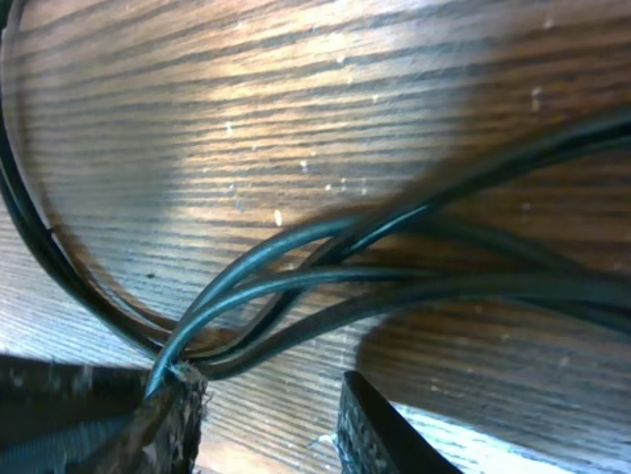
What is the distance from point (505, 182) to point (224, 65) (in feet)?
0.195

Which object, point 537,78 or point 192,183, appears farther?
point 192,183

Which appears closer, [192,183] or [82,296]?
[192,183]

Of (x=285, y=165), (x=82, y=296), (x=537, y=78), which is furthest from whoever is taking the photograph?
(x=82, y=296)

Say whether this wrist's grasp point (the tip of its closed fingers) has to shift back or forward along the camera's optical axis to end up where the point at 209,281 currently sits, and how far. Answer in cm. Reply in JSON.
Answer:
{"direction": "forward", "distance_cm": 2.1}

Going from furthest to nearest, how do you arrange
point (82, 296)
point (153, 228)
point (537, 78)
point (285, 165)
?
point (82, 296), point (153, 228), point (285, 165), point (537, 78)

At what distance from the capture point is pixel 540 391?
8.2 cm

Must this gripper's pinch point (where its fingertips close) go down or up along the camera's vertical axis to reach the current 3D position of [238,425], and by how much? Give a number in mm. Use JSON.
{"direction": "down", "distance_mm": 25}

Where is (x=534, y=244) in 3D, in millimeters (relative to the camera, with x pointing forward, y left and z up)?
(73, -35, -1)

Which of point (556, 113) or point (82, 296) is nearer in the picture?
point (556, 113)

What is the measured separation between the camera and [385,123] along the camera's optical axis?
77 millimetres

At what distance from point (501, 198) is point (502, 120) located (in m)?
0.012

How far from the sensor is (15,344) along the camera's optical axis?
213mm

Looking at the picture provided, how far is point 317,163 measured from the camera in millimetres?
87

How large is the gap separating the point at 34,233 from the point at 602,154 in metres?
0.167

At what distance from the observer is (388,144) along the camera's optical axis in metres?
0.078

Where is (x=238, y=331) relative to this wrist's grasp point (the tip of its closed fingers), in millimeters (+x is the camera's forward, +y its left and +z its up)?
(19, 11, 9)

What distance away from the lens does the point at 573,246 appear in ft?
0.232

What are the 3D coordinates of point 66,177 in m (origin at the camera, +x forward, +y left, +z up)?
(0.133, 0.082, 0.020)

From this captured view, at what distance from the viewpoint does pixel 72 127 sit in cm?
12.2

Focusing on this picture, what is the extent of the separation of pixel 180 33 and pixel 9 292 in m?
0.171

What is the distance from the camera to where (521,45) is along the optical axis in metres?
0.064

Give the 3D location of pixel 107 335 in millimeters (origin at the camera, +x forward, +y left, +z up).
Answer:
(156, 80, -38)

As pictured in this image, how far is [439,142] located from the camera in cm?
7.4

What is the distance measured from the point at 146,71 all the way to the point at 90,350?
0.123 m

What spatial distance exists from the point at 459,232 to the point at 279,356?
0.194 feet

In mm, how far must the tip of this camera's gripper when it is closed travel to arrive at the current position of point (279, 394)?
25
